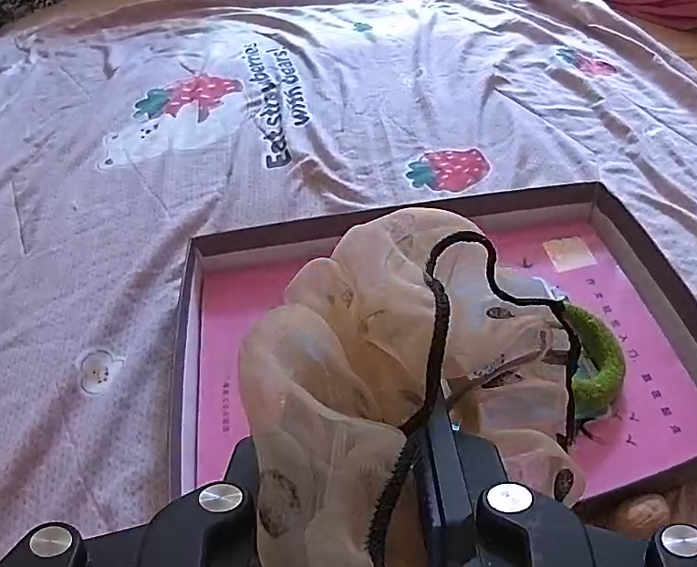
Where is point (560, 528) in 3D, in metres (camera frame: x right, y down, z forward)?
(0.029, 0.035, 0.070)

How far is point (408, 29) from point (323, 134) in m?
0.256

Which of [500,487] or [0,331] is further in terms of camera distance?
[0,331]

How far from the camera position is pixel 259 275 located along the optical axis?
38.0 cm

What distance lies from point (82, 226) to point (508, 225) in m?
0.334

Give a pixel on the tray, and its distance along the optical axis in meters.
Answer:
(655, 258), 0.332 meters

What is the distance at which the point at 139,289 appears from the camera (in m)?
0.369

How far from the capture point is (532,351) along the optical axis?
0.121 metres

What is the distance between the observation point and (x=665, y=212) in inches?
15.85

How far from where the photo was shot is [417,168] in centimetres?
46.1

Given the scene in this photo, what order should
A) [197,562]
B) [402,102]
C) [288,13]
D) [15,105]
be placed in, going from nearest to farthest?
[197,562] < [402,102] < [15,105] < [288,13]

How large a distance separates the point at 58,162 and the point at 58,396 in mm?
281

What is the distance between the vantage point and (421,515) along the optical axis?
84 mm

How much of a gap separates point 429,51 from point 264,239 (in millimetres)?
359

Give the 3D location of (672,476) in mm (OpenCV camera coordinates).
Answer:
(156, 97, 231)

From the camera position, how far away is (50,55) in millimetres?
681

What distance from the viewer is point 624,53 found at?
591 mm

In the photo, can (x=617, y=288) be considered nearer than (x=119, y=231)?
Yes
